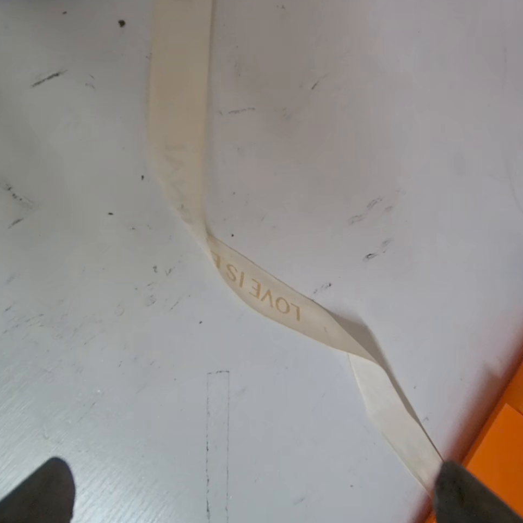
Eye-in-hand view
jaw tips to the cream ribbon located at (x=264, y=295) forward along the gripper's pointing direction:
111 millimetres.
